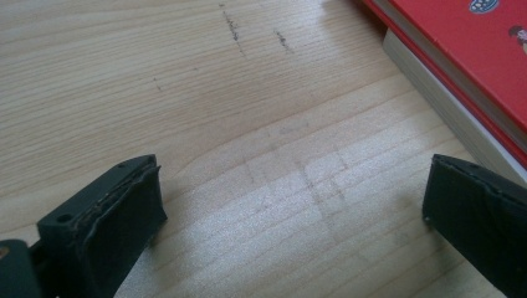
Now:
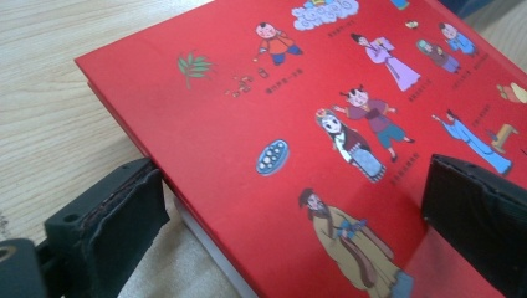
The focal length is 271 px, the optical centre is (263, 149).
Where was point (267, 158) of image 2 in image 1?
out of view
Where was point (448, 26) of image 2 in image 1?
out of view
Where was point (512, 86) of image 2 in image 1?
out of view
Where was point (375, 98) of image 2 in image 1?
out of view
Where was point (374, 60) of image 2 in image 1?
out of view
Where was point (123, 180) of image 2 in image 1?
on the gripper
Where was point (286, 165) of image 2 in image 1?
out of view
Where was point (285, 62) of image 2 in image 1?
out of view
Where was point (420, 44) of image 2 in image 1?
out of view
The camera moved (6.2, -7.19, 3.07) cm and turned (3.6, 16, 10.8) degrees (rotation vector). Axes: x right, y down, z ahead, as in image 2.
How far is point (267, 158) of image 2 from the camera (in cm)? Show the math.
Match in image 1: out of view, so can't triangulate
Depth ≈ 8.9 cm
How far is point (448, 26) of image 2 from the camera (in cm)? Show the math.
Match in image 1: out of view, so can't triangulate
Depth ≈ 17.0 cm
